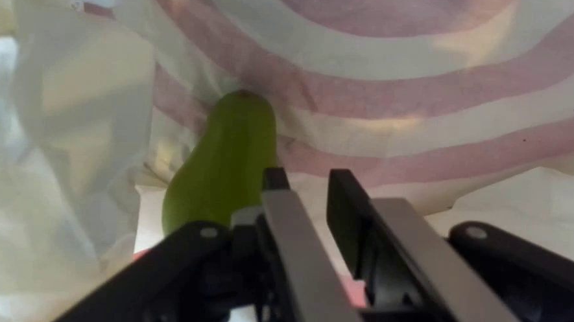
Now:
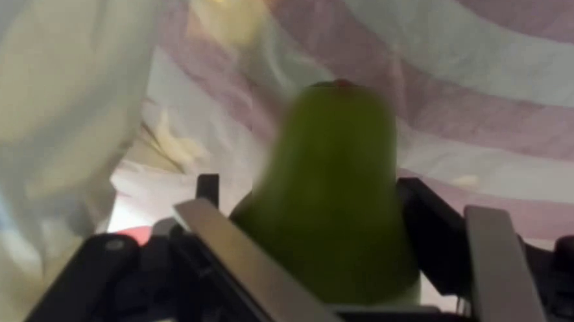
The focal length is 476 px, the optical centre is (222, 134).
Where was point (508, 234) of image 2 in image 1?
on the gripper
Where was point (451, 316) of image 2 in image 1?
on the gripper
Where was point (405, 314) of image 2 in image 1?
on the gripper
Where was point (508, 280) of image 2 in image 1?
on the gripper
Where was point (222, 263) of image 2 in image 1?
on the gripper
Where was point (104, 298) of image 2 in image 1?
on the gripper
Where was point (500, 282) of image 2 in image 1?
on the gripper
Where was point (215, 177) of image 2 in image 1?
on the gripper
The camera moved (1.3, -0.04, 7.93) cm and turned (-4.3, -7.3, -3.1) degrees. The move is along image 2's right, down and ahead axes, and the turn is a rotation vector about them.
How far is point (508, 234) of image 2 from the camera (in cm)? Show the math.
Match in image 1: it moves with the camera, so can't triangulate
Depth ≈ 12.0 cm
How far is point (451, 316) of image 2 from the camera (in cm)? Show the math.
Match in image 1: it moves with the camera, so can't triangulate
Depth ≈ 9.3 cm
